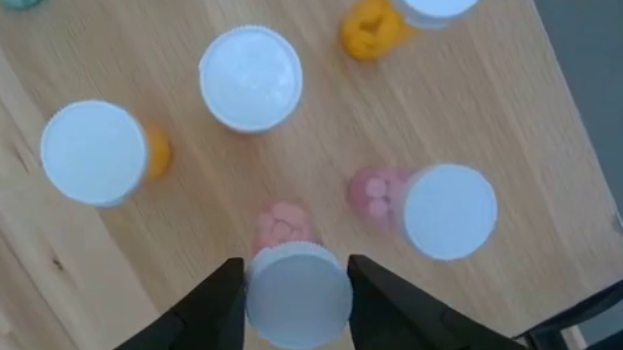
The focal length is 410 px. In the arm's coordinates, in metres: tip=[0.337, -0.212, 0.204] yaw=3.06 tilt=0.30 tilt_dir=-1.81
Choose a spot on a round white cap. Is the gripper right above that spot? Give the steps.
Round white cap: pixel (298, 285)
Going straight down, the gripper lands at: (296, 274)
Gap right in the picture ≈ -0.001 m
Gap up in the picture ≈ 0.000 m
Picture right, in the arm's axes = (cos(yaw), sin(yaw)) = (cos(3.06), sin(3.06)) = (-0.997, 0.082)
Picture up, in the arm's axes = (-sin(yaw), cos(yaw)) = (-0.082, -0.997)
Move = gap right * picture right + gap up * picture up = -0.001 * (-0.997, 0.082) + 0.000 * (-0.082, -0.997) = (0.001, 0.000) m
New position = tip + move = (0.337, -0.212) + (0.001, 0.000) = (0.338, -0.212) m
Distance to move = sqrt(0.001^2 + 0.000^2) = 0.001 m
Lined up (within 0.02 m)? 0.001 < 0.02, so yes
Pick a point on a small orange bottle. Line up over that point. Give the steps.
Small orange bottle: pixel (409, 3)
Going straight down, the gripper lands at: (296, 274)
Gap right in the picture ≈ 0.028 m
Gap up in the picture ≈ 0.071 m
Picture right, in the arm's axes = (cos(yaw), sin(yaw)) = (cos(3.06), sin(3.06)) = (-0.997, 0.082)
Picture up, in the arm's axes = (-sin(yaw), cos(yaw)) = (-0.082, -0.997)
Move = gap right * picture right + gap up * picture up = 0.028 * (-0.997, 0.082) + 0.071 * (-0.082, -0.997) = (-0.034, -0.068) m
New position = tip + move = (0.337, -0.212) + (-0.034, -0.068) = (0.303, -0.280) m
Distance to move = sqrt((-0.034)^2 + (-0.068)^2) = 0.076 m
Lined up to begin with (within 0.02 m)? 0.076 >= 0.02, so no
